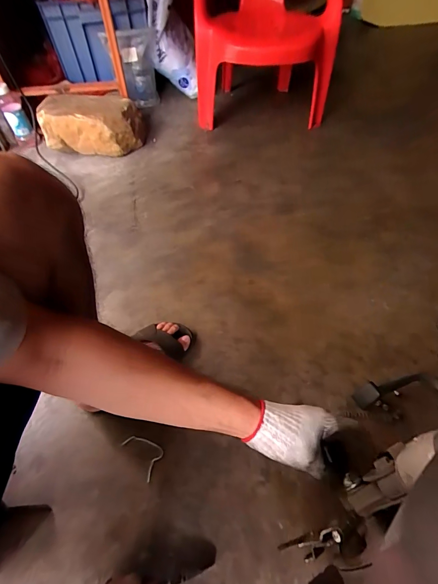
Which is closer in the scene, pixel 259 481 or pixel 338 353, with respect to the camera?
pixel 259 481

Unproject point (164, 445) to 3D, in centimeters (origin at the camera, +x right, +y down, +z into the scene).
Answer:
(-10.4, 29.3, 60.6)

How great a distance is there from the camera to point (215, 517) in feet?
1.805

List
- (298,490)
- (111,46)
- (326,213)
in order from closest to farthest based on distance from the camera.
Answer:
(298,490)
(326,213)
(111,46)

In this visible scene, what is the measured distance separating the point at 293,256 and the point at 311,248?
0.187 feet

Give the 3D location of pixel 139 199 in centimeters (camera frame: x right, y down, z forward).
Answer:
(-24.9, -29.1, 99.5)

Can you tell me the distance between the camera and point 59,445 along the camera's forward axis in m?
0.605

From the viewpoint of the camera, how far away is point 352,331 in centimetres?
73.4

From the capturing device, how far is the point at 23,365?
30.6 centimetres

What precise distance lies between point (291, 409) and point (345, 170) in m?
0.967

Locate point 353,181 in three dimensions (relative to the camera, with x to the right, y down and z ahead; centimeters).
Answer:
(45.0, -37.1, 106.1)

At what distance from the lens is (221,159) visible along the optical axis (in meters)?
1.081

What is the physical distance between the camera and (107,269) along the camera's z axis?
32.82 inches

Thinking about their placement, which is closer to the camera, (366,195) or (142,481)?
(142,481)

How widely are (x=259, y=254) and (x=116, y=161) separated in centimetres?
61.3

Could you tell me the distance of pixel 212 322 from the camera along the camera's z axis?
752 mm

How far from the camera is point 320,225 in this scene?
92.5cm

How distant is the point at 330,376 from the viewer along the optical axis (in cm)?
68.7

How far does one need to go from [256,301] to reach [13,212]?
0.574 metres

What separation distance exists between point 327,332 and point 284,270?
7.68 inches

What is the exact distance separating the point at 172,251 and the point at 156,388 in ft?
1.832

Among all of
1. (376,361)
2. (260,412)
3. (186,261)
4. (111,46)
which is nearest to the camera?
(260,412)

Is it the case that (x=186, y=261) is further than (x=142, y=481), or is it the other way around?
(x=186, y=261)
